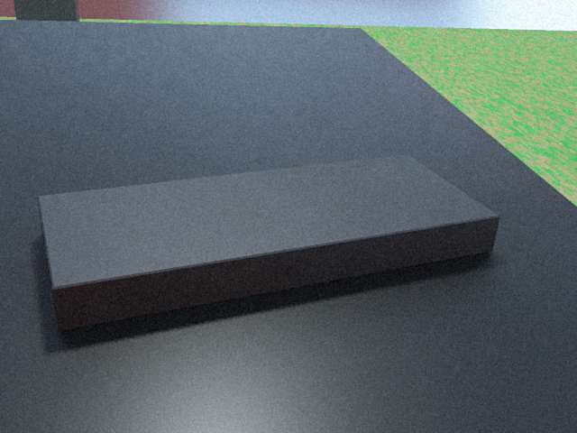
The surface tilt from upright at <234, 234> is 90 deg.
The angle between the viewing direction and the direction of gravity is 63 deg.
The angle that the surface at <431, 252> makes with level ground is 90 deg.
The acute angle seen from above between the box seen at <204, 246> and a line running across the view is 22 deg.
